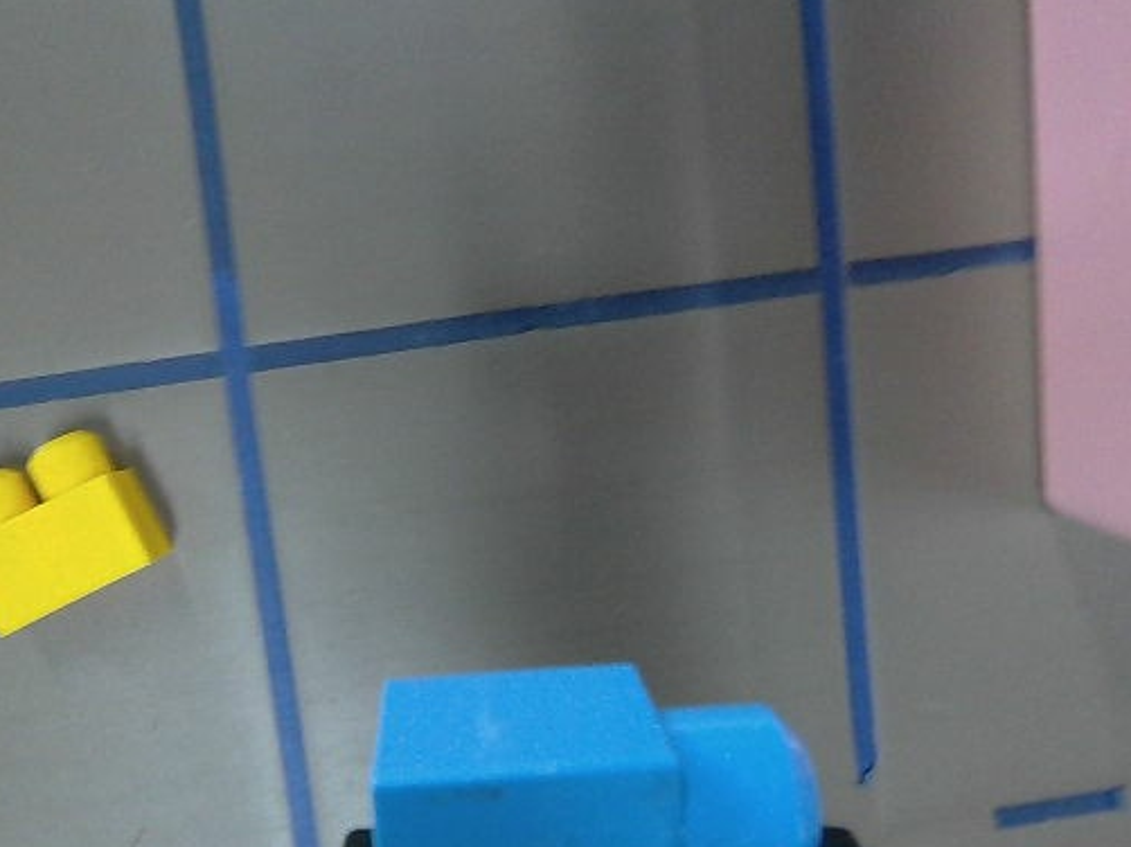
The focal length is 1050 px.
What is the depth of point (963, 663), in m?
0.462
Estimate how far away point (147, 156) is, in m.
0.390
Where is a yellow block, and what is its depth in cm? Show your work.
Location: (37, 553)
Opposite edges: (23, 472), (85, 595)
Size in the image = √((85 − 23)² + (595 − 472)²) = 138 px
Real size ≈ 5.5 cm
Depth = focal length × real size ÷ size in the image = 1050 × 5.5 ÷ 138 = 41.8 cm
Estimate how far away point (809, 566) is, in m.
0.446
